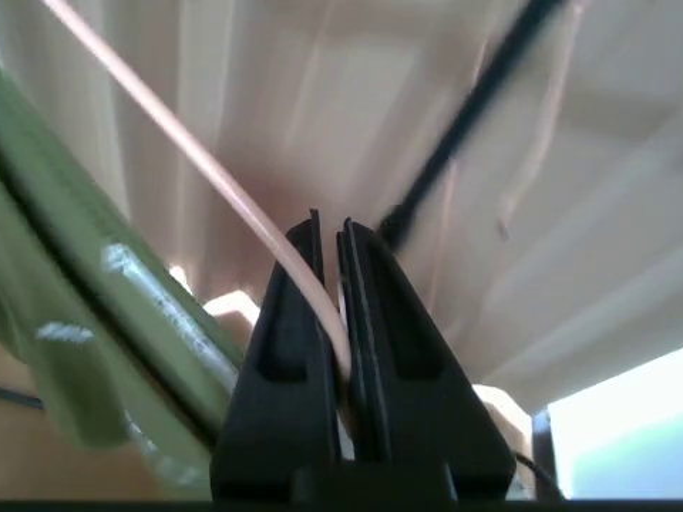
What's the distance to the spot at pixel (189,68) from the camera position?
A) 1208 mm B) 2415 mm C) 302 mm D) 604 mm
D
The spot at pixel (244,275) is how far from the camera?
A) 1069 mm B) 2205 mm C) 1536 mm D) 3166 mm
A
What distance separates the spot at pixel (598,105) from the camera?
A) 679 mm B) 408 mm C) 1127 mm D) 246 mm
A
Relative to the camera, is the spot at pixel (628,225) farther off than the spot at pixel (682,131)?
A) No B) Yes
B
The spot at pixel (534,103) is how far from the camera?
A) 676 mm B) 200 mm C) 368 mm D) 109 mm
A
